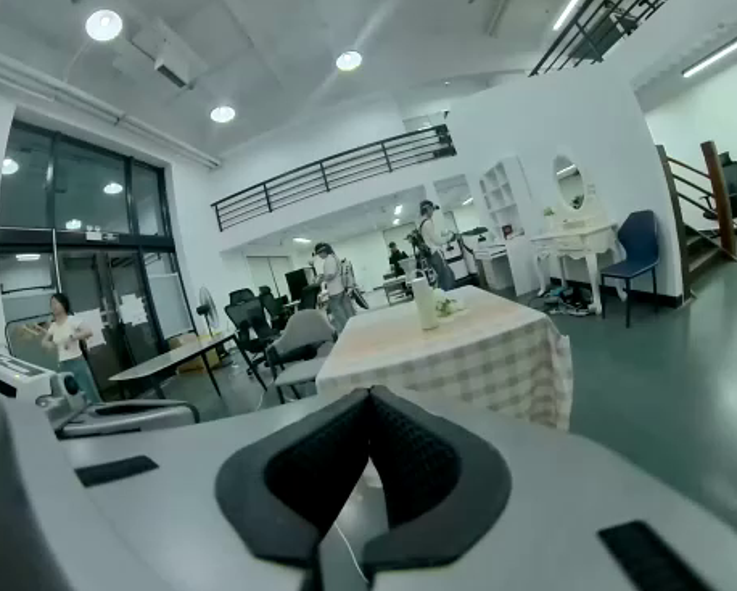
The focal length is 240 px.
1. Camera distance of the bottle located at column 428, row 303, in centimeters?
84.0 cm
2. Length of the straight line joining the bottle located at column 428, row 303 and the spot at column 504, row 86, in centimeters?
351.7 cm
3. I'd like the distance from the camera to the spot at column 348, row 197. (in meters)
5.182 m
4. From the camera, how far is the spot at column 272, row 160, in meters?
5.305 m
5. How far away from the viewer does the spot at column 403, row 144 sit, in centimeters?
497.3 cm
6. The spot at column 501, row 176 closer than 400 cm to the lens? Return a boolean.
true
